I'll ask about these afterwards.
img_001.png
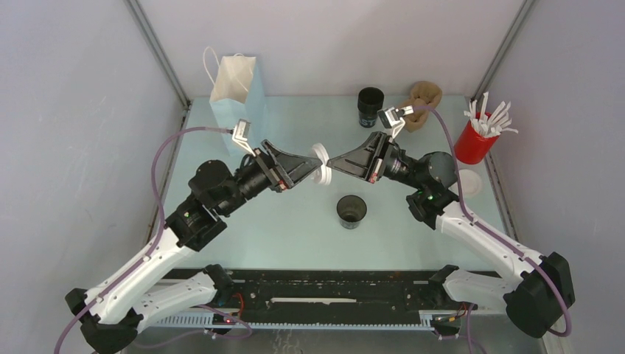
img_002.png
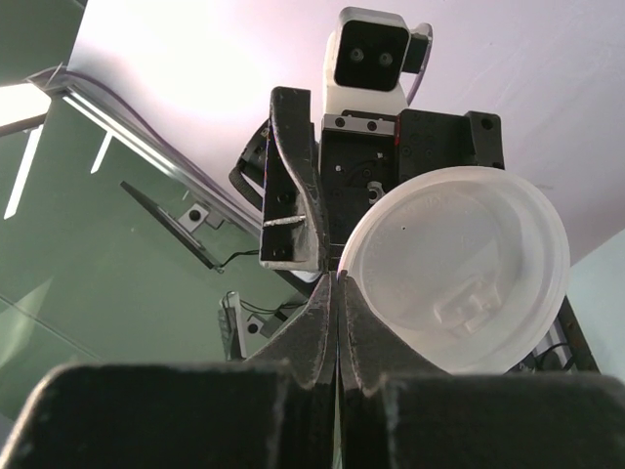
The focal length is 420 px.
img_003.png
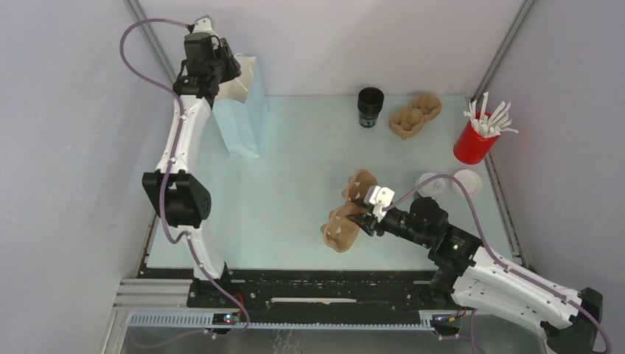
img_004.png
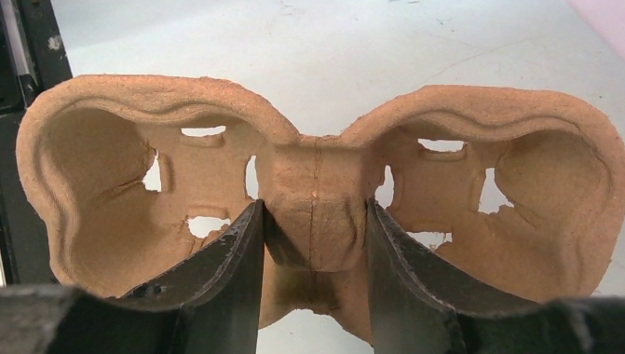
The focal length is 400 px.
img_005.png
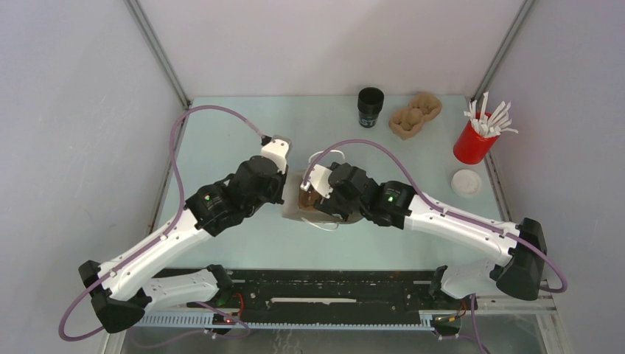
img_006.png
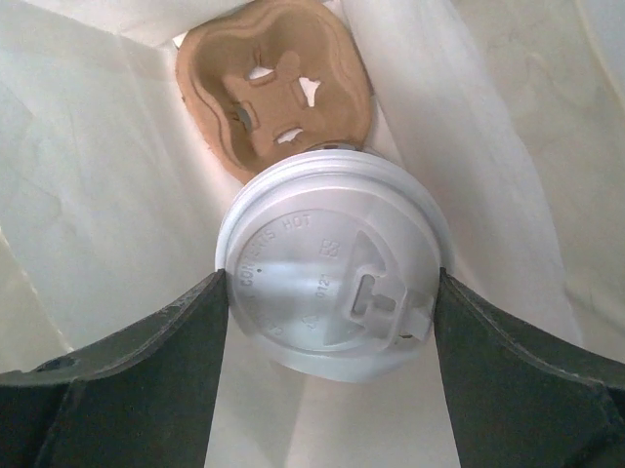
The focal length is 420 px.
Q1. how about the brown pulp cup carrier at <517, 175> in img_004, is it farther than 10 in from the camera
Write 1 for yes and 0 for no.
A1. 0

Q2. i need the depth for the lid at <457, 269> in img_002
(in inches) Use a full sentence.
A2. Looking through the camera, the lid at <457, 269> in img_002 is about 6.0 in away.

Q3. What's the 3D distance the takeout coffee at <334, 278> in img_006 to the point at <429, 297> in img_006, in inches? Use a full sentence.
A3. Between the takeout coffee at <334, 278> in img_006 and the point at <429, 297> in img_006, the distance is 1.3 in.

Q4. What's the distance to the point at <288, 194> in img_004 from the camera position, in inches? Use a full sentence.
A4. The point at <288, 194> in img_004 lies at roughly 5.4 in from the camera.

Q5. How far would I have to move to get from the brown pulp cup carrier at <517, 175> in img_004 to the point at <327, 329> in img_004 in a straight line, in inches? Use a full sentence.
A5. The brown pulp cup carrier at <517, 175> in img_004 and the point at <327, 329> in img_004 sit about 9.1 in from each other.

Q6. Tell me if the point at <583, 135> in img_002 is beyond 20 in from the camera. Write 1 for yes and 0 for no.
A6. 1

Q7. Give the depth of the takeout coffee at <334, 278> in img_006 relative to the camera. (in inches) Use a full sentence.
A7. The depth at the takeout coffee at <334, 278> in img_006 is 5.7 in.

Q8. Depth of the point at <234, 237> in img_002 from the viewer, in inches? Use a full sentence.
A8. Along the camera's viewing axis, the point at <234, 237> in img_002 is 36.6 in out.

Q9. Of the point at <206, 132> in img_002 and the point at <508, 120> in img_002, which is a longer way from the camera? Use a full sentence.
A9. Measured from the camera, the farther of the point at <206, 132> in img_002 and the point at <508, 120> in img_002 is the point at <206, 132> in img_002.

